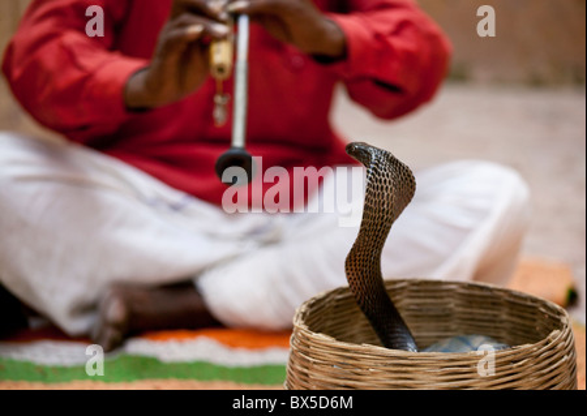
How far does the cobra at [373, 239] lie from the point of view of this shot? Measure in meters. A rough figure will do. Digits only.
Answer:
1.3
